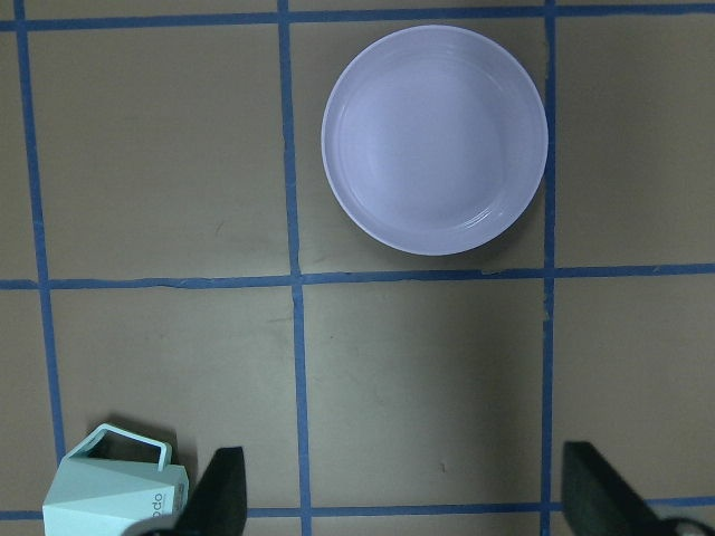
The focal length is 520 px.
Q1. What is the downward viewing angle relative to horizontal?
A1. roughly 84 deg

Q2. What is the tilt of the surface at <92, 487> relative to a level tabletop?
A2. roughly 54 deg

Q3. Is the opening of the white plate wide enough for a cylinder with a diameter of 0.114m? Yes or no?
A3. yes

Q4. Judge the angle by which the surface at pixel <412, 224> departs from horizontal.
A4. roughly 20 deg

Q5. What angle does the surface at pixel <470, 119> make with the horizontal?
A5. roughly 2 deg

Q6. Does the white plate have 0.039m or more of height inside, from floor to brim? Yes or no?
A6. no

